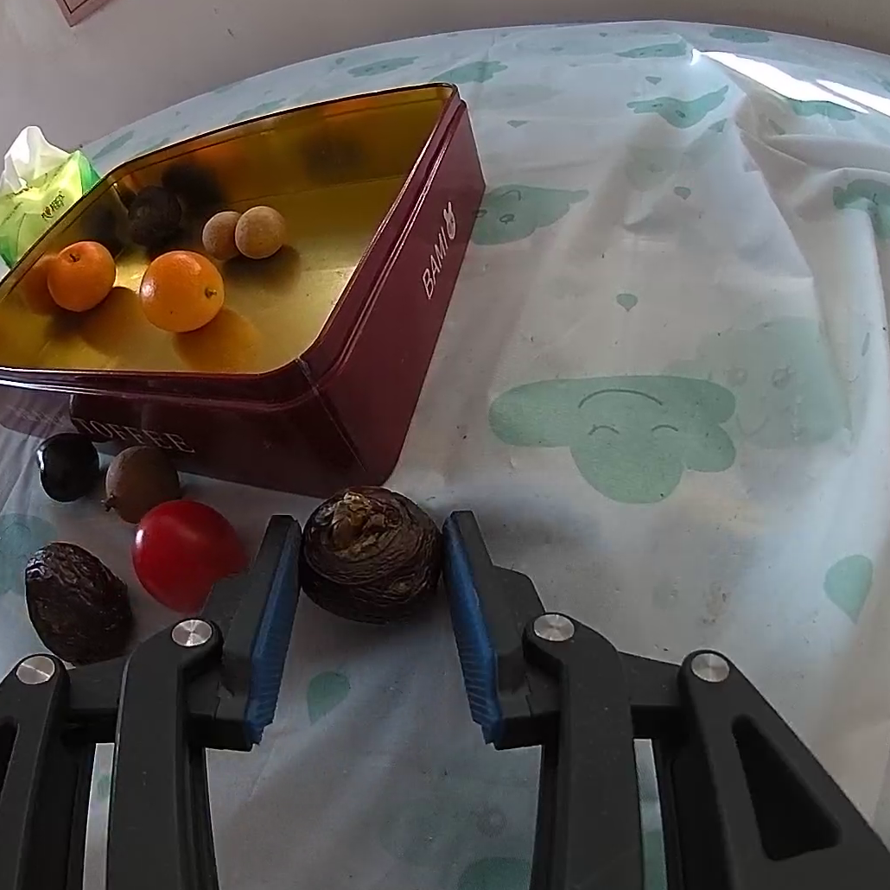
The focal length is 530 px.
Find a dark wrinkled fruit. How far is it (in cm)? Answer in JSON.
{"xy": [369, 565], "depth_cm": 10.9}
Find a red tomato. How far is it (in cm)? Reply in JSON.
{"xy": [187, 546], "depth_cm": 12.4}
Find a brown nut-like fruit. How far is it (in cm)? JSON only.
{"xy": [220, 245], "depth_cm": 24.4}
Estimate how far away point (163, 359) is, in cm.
22.1
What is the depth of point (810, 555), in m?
0.087
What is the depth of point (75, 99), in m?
0.837
